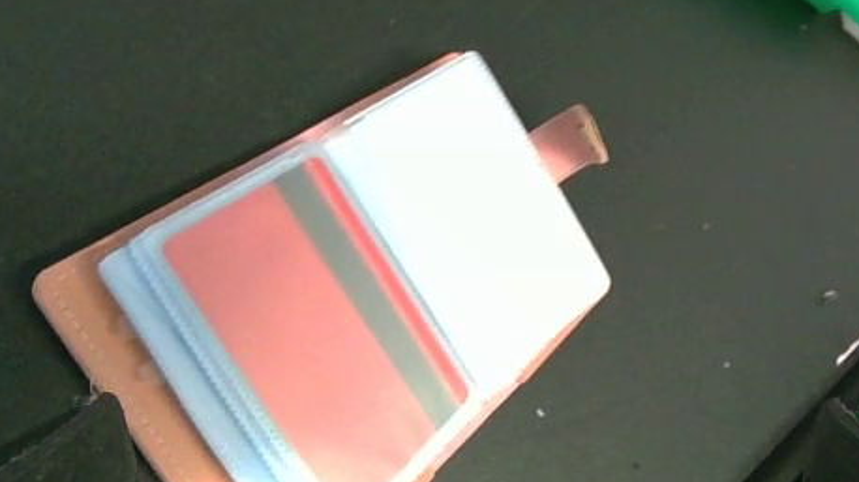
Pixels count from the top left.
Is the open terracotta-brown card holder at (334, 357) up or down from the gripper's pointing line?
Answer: Down.
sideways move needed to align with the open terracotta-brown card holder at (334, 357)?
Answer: 0.04 metres to the left.
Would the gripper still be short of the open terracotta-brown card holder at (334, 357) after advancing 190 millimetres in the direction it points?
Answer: Nope.
